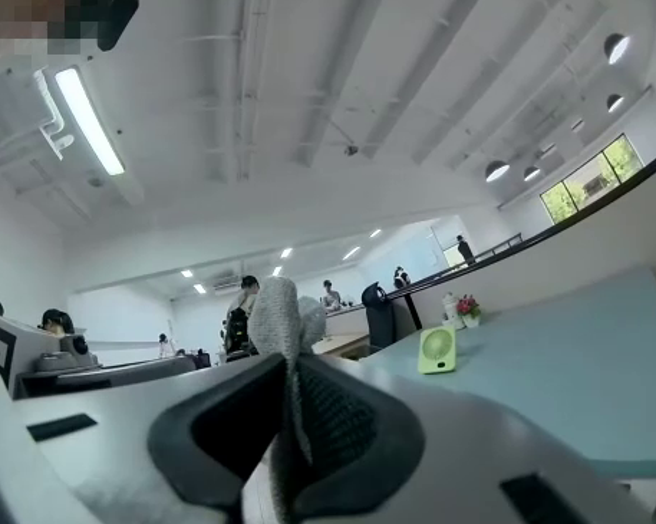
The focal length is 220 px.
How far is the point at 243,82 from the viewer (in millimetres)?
1540

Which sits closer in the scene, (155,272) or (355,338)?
(355,338)

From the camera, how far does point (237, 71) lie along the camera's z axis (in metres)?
1.44

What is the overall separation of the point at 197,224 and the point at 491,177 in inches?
193.50

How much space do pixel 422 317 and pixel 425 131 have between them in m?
4.14

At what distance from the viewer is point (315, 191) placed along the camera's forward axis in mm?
3426

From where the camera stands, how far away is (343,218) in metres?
3.48

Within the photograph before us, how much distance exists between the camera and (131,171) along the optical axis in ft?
5.85

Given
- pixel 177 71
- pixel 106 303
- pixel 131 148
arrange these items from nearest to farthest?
pixel 177 71 → pixel 131 148 → pixel 106 303

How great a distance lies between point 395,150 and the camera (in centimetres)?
418.0

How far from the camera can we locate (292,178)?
3.33 meters

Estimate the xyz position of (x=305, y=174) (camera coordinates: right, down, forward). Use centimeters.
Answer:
(-36.8, -148.6, 345.4)

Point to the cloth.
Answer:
[284,342]

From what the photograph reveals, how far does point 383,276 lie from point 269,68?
511.3 centimetres

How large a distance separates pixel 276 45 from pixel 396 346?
9.311ft

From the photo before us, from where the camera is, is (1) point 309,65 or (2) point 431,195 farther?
(2) point 431,195

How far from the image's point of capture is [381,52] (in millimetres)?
2040

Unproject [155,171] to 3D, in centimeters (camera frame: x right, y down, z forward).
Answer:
(-230.9, -120.4, 219.8)
